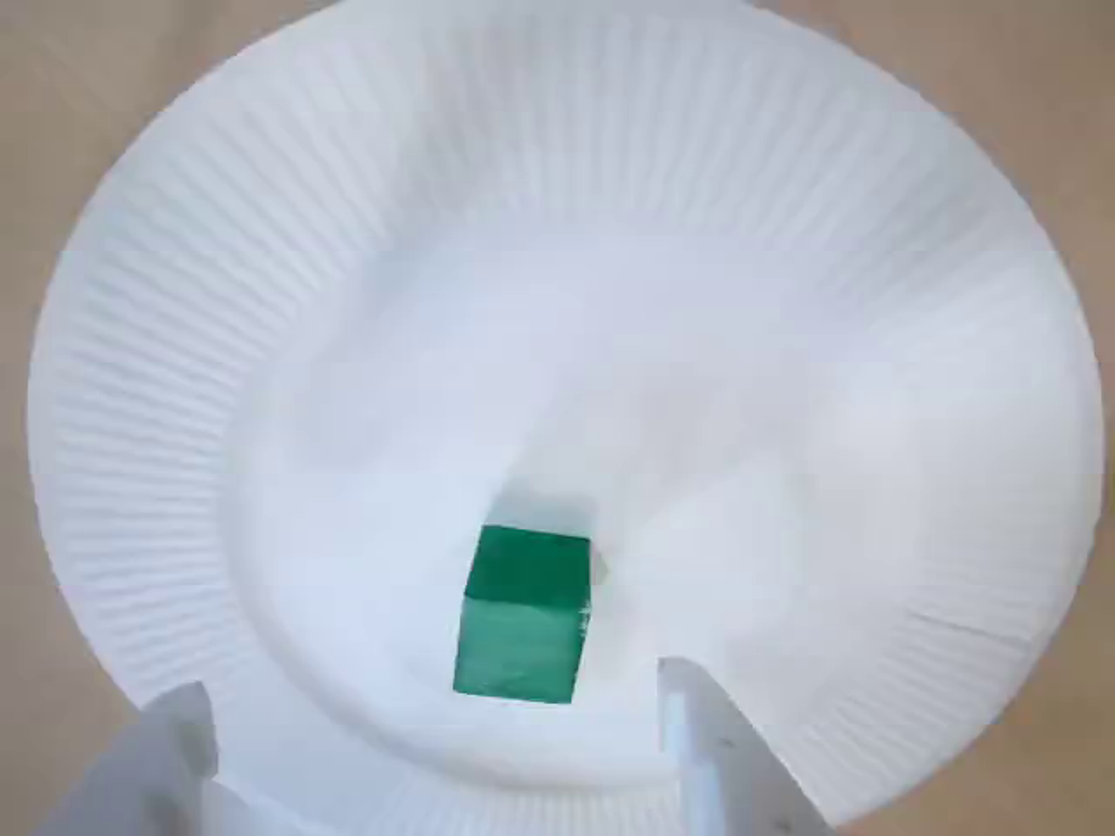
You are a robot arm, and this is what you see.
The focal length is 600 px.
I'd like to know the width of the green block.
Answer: 1 inch
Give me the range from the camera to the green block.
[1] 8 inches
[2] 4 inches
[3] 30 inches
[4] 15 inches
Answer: 2
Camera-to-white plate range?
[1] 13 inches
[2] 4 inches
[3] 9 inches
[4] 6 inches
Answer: 2
